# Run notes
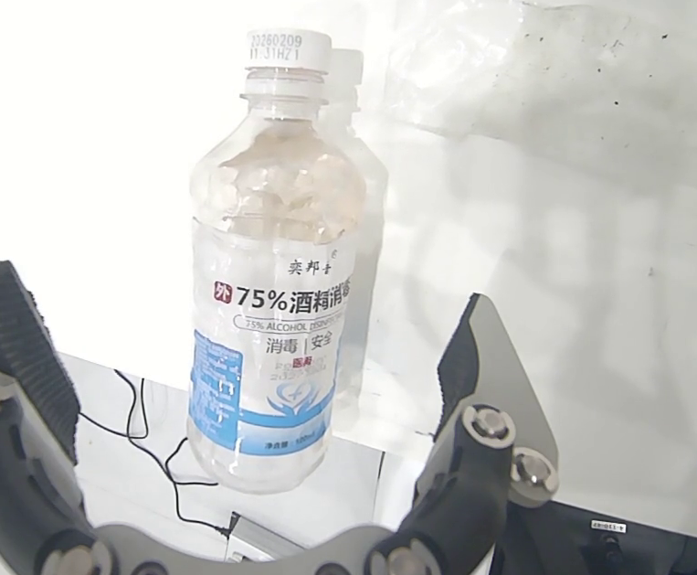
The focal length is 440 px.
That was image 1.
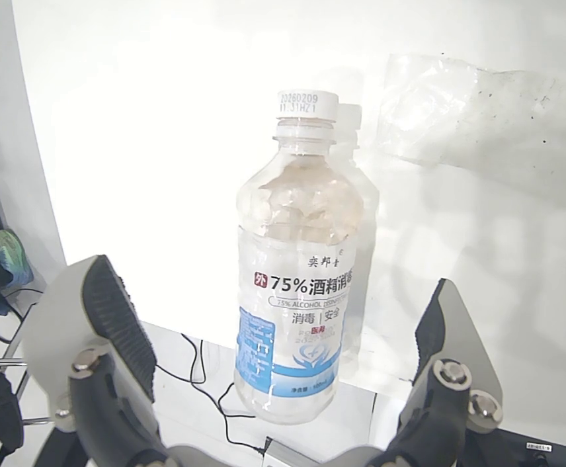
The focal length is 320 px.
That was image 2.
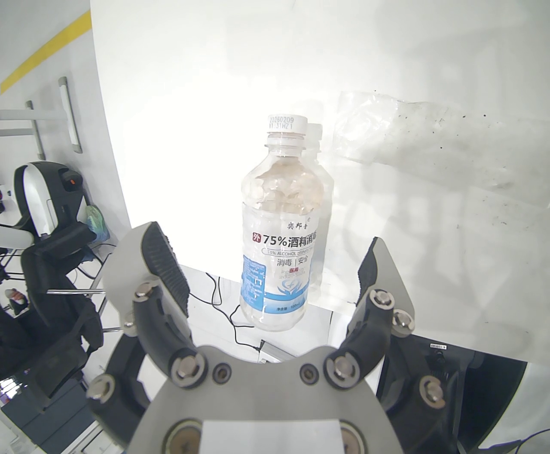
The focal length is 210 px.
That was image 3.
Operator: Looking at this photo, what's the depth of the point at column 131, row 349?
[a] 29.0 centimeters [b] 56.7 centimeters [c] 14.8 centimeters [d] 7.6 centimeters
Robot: d
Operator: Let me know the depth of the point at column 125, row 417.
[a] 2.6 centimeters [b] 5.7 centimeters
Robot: b
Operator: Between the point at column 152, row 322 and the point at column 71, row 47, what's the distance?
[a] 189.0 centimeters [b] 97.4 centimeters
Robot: a
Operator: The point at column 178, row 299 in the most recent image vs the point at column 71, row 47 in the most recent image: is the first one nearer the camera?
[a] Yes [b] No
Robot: a
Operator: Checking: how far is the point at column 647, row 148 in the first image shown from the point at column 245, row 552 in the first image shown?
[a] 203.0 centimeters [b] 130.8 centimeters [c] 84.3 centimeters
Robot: b
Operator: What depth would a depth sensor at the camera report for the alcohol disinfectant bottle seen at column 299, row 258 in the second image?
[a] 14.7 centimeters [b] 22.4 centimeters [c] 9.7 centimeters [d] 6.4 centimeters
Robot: a
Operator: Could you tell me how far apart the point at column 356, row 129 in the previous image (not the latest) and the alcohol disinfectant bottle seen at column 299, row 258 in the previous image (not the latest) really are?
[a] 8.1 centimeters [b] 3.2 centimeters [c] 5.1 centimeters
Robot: a
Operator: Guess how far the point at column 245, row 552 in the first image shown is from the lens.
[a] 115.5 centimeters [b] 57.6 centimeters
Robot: a
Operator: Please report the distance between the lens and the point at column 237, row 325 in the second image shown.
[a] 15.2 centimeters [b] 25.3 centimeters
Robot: b
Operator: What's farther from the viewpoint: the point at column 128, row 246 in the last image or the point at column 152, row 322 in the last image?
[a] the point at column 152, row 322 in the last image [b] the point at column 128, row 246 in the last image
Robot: b
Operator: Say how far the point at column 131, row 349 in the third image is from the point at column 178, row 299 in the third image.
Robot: 2.7 centimeters
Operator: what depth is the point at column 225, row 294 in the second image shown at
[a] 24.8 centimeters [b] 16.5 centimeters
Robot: a
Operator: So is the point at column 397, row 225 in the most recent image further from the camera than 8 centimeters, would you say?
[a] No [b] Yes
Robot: b
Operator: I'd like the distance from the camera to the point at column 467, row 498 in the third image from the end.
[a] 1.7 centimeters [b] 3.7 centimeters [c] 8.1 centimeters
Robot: c
